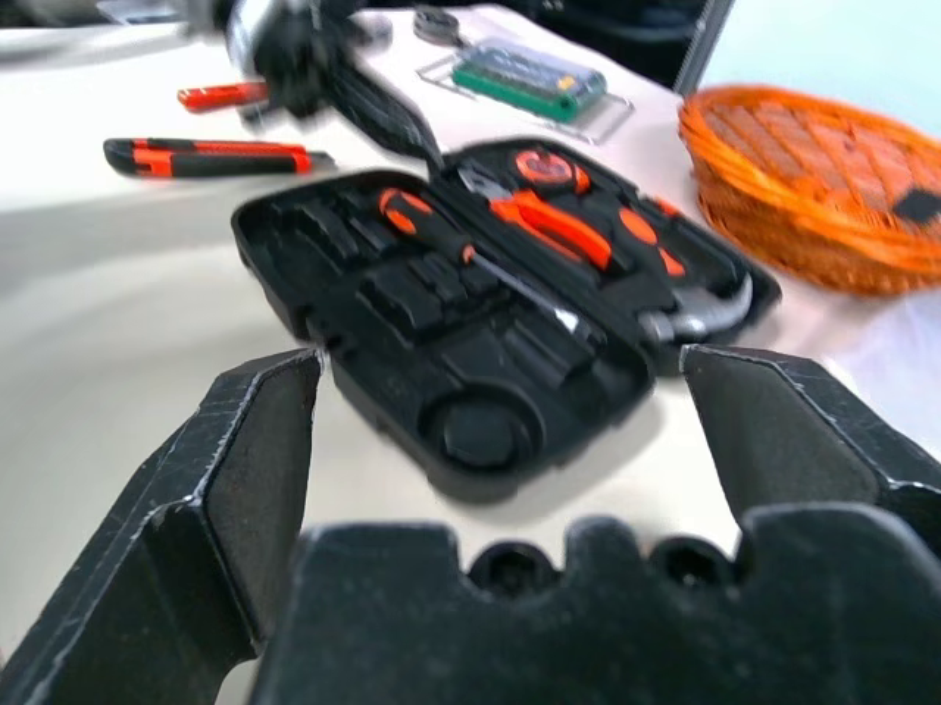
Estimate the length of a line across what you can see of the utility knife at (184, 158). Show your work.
Physical size ≈ 15.1 cm
Edges: (106, 158), (330, 158)
Size in pixels = 330 - 106 = 224 px
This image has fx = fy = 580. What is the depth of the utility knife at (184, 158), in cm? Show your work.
Distance from the camera = focal length × physical size / size in pixels = 580 × 15.1 / 224 = 39.1 cm
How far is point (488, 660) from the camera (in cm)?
4.1
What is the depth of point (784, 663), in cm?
4.1
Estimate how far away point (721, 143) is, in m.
0.420
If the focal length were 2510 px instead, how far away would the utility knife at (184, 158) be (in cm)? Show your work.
Distance from the camera = focal length × physical size / size in pixels = 2510 × 15.1 / 224 = 169.2 cm
